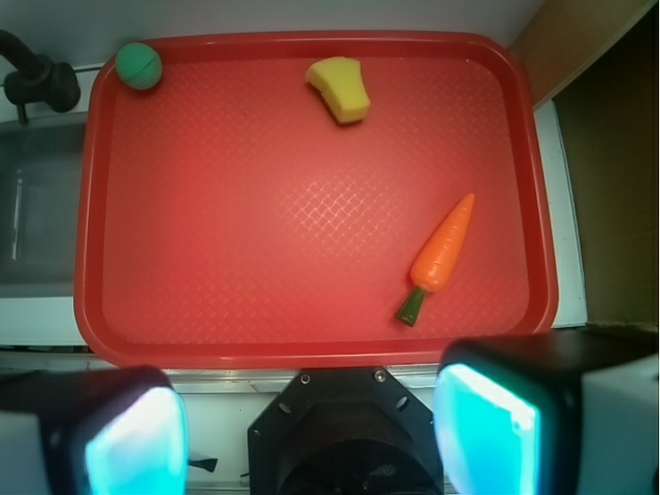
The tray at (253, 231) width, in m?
roughly 0.409 m
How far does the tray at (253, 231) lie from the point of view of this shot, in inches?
It's 11.9 in away.
